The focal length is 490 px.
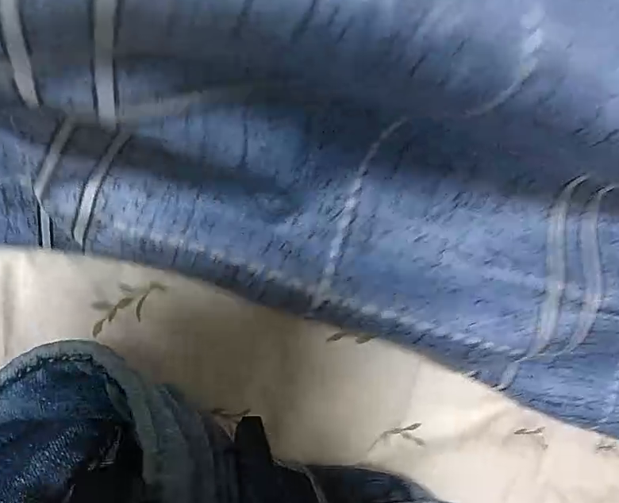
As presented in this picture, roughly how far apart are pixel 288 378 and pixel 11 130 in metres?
0.097

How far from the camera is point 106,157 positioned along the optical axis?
10.5 centimetres

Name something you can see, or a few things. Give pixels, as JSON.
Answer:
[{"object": "blue plaid quilt", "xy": [269, 39]}]

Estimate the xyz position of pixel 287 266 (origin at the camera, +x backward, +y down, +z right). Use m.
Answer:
(-0.129, 0.004, -0.006)

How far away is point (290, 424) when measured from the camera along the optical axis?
128 millimetres

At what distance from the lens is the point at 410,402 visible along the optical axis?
0.481ft

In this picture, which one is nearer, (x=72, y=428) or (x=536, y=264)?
(x=72, y=428)

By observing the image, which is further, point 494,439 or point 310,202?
point 494,439

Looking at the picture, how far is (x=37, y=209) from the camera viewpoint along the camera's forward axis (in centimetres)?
10.6

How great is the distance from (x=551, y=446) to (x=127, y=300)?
0.527 feet

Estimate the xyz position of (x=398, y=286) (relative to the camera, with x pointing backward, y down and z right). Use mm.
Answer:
(-136, 9, 25)

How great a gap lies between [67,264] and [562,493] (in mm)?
189

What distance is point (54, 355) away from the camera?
0.086 meters

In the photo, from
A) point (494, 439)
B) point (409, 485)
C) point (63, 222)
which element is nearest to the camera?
point (63, 222)

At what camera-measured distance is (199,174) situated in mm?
113

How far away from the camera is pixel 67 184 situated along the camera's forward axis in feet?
0.348

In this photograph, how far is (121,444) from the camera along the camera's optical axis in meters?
0.088
